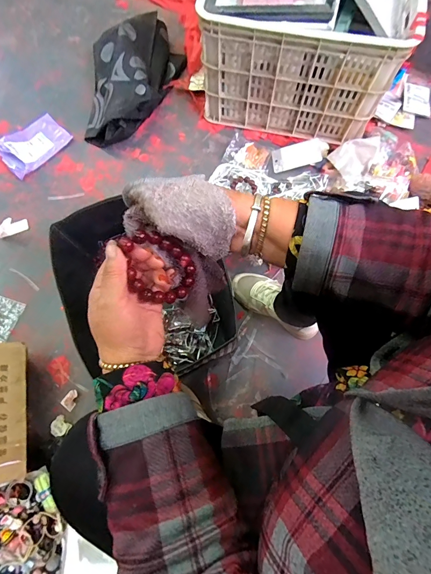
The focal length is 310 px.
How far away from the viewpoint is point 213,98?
936 mm

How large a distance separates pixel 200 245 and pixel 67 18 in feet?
4.619

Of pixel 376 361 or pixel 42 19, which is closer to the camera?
pixel 376 361

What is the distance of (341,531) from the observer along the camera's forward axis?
0.597ft

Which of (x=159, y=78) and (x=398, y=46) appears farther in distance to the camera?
(x=159, y=78)

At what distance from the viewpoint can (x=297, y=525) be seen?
20.3cm

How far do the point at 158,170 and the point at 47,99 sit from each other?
0.499m

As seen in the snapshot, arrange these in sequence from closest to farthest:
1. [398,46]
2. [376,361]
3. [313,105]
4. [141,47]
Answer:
[376,361]
[398,46]
[313,105]
[141,47]

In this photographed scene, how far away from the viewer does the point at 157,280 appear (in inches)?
12.32

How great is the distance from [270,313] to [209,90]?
2.180ft

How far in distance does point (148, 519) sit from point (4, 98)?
134.8 cm

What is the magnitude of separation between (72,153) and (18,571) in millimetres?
1037

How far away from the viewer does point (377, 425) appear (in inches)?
8.35

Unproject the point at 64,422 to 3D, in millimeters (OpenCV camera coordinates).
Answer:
(-361, 326, 733)

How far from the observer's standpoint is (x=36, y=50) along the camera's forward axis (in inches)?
44.71

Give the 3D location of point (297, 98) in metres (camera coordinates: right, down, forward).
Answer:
(0.222, -0.510, 0.866)

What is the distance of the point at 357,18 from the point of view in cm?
75.1

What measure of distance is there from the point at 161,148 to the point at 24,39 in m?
0.728

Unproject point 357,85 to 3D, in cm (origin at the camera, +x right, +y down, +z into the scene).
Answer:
(36.0, -51.0, 81.3)

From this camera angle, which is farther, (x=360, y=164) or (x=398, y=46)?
(x=360, y=164)

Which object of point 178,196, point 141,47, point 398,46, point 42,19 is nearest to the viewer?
point 178,196

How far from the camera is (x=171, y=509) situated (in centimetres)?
24.5

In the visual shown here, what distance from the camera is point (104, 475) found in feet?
0.842
